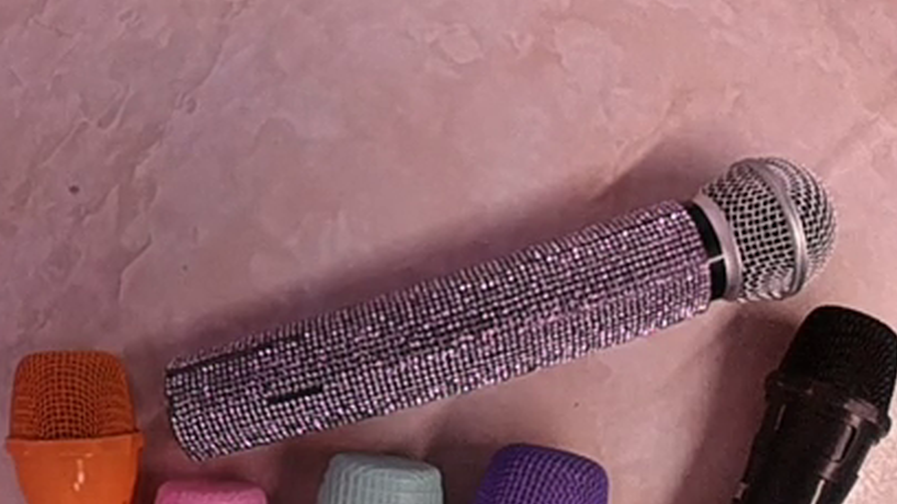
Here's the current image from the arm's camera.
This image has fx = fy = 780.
Moving the black microphone seen at 830,388 over to the glittery microphone seen at 602,288 requires a horizontal shift in the frame to the left.
The answer for where the glittery microphone seen at 602,288 is vertically in the image relative to the black microphone seen at 830,388 is up.
